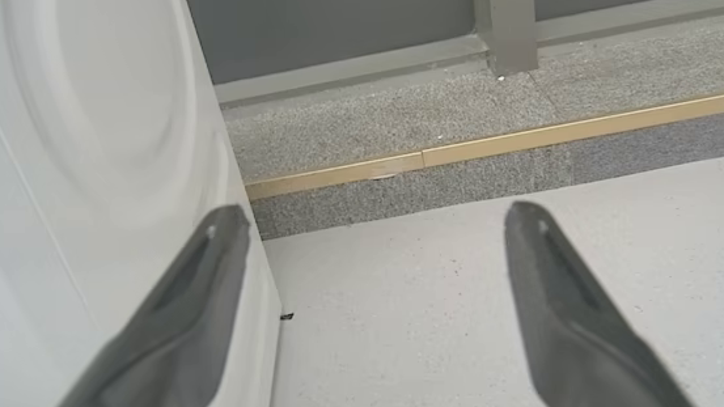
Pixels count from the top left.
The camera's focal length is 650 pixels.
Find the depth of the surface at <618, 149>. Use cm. 109 cm.
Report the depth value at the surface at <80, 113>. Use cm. 44 cm.
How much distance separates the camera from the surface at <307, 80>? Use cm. 135 cm.
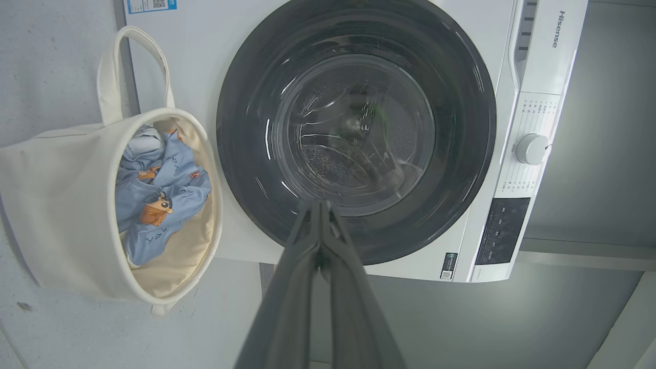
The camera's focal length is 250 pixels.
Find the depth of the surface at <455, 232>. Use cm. 52 cm.
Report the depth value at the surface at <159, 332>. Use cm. 67 cm.
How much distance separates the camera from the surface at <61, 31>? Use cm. 40 cm.
